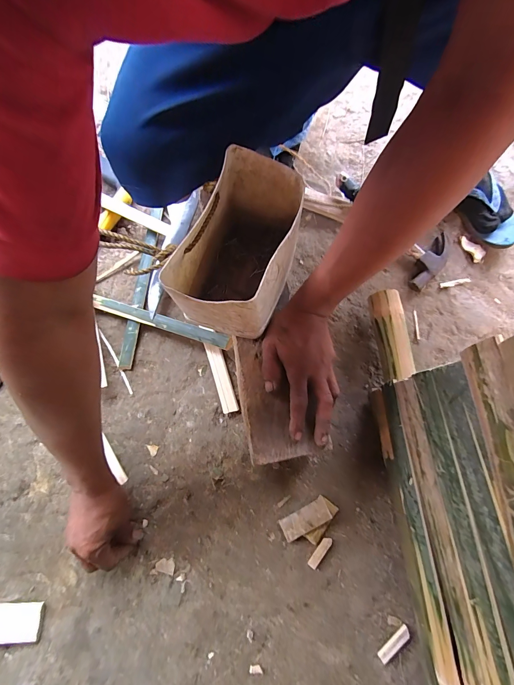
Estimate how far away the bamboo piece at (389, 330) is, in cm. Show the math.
Opposite edges: (382, 290), (401, 381)
Physical span ≈ 14.1 cm
Apparent span = √((401 - 382)² + (381 - 290)²) = 93 px
Focal length ≈ 310 px
Depth = focal length · physical span / apparent span = 310 · 14.1 / 93 = 47.0 cm
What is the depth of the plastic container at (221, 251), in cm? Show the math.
Opposite edges: (275, 161), (199, 325)
Physical span ≈ 22.5 cm
Apparent span = √((275 - 199)² + (325 - 161)²) = 181 px
Depth = focal length · physical span / apparent span = 310 · 22.5 / 181 = 38.5 cm
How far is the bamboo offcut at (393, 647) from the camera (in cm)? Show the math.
Opposite edges: (408, 629), (380, 660)
Physical span ≈ 5.6 cm
Apparent span = √((408 - 380)² + (660 - 629)²) = 42 px
Depth = focal length · physical span / apparent span = 310 · 5.6 / 42 = 41.3 cm
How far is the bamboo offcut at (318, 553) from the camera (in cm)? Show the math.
Opposite edges: (330, 537), (310, 568)
Physical span ≈ 5.1 cm
Apparent span = √((330 - 310)² + (568 - 537)²) = 37 px
Depth = focal length · physical span / apparent span = 310 · 5.1 / 37 = 42.7 cm
